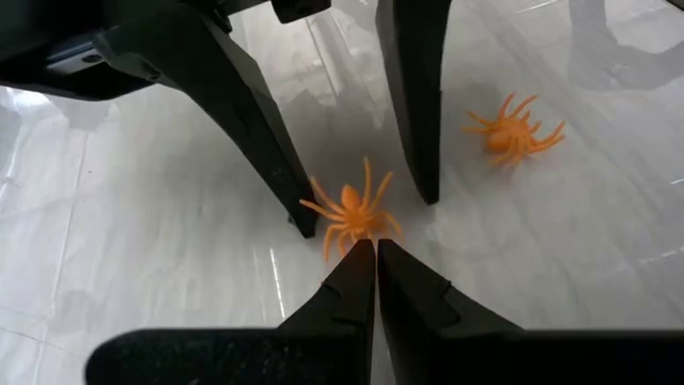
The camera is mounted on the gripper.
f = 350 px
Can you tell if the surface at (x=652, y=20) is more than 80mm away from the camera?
Yes.
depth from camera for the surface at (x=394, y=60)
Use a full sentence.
From where the picture was taken, the surface at (x=394, y=60) is about 98mm away.
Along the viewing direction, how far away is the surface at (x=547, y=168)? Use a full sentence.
The surface at (x=547, y=168) sits 117mm from the camera.
